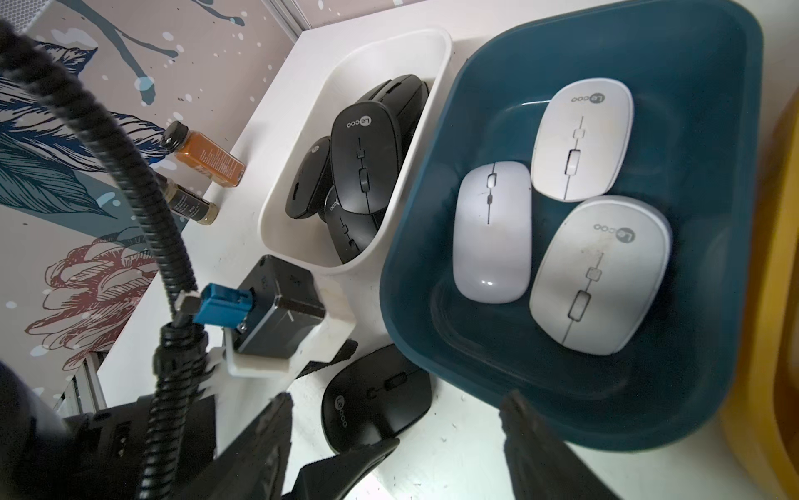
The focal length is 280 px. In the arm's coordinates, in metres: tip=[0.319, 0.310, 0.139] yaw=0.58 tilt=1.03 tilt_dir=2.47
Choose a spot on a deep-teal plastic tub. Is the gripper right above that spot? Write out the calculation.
Deep-teal plastic tub: at (683, 51)
Going straight down, the gripper lands at: (483, 408)
Error right in the image ≈ 0.156 m
Error up in the image ≈ 0.180 m
Image right, in the arm's axes = (cos(yaw), sin(yaw)) = (cos(0.58), sin(0.58)) = (0.836, 0.548)
Image up, in the arm's axes = (-sin(yaw), cos(yaw)) = (-0.548, 0.836)
Move = error right × image right + error up × image up = 0.156 × (0.836, 0.548) + 0.180 × (-0.548, 0.836) = (0.032, 0.236) m
Target = tip + move = (0.319, 0.310) + (0.032, 0.236) = (0.351, 0.546) m
Distance to move = √(0.032² + 0.236²) = 0.238 m
Lined up (within 0.02 m)? 0.238 ≥ 0.02, so no
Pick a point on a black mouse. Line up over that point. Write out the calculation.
Black mouse: at (378, 394)
Going straight down, the gripper lands at: (483, 408)
Error right in the image ≈ -0.067 m
Error up in the image ≈ 0.007 m
Image right, in the arm's axes = (cos(yaw), sin(yaw)) = (cos(0.58), sin(0.58)) = (0.836, 0.548)
Image up, in the arm's axes = (-sin(yaw), cos(yaw)) = (-0.548, 0.836)
Move = error right × image right + error up × image up = -0.067 × (0.836, 0.548) + 0.007 × (-0.548, 0.836) = (-0.060, -0.031) m
Target = tip + move = (0.319, 0.310) + (-0.060, -0.031) = (0.259, 0.279) m
Distance to move = √((-0.060)² + (-0.031)²) = 0.068 m
Lined up before the move (within 0.02 m)? 0.068 ≥ 0.02, so no
